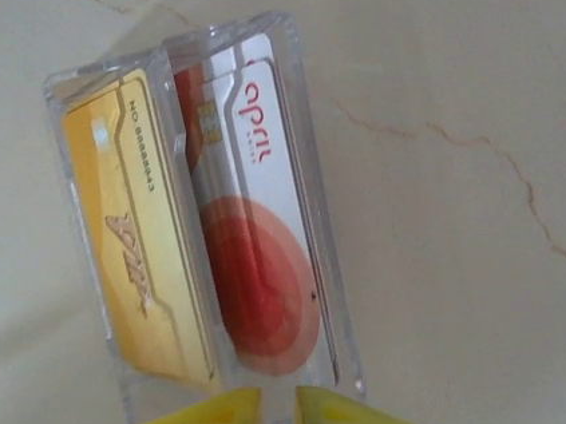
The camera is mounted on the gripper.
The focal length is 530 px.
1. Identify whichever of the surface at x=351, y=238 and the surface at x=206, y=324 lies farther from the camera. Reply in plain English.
The surface at x=351, y=238 is further away.
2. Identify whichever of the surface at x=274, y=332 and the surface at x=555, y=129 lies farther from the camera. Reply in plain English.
The surface at x=555, y=129 is further away.
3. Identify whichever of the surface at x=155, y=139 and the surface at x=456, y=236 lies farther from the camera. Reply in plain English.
The surface at x=456, y=236 is further away.
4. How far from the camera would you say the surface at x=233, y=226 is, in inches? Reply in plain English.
Maybe 5.7 inches.
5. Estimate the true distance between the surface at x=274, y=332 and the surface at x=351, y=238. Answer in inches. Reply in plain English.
My estimate is 2.4 inches.
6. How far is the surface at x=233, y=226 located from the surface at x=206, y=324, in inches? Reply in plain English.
Just about 1.1 inches.
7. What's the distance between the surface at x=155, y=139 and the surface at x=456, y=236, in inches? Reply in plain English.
Estimated: 4.6 inches.
